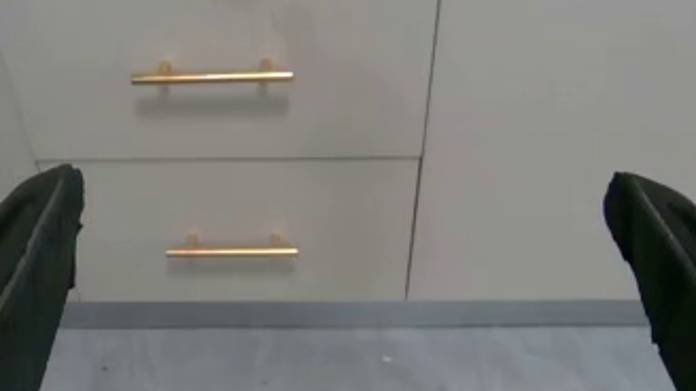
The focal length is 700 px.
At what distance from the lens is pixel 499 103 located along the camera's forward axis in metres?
0.749

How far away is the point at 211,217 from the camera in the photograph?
2.746ft

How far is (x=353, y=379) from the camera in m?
0.887

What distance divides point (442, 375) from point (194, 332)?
1.102ft

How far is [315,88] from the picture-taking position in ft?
2.360

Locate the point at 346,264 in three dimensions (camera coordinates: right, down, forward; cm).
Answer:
(-0.5, 8.9, 90.3)

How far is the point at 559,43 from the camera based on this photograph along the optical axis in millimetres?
706

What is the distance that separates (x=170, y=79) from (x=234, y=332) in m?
0.391

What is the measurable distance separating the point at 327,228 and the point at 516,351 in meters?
0.303

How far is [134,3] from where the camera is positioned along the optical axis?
0.642 metres

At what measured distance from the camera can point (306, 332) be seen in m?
0.933

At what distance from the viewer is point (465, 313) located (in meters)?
0.957

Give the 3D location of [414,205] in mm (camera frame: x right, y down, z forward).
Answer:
(77, 11, 836)

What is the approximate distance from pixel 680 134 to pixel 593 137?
0.098 meters

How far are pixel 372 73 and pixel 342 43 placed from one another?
4.7cm

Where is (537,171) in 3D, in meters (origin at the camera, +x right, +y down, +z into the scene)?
(0.215, -0.029, 0.815)

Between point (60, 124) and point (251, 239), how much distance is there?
267 mm

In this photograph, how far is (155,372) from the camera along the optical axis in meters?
0.887
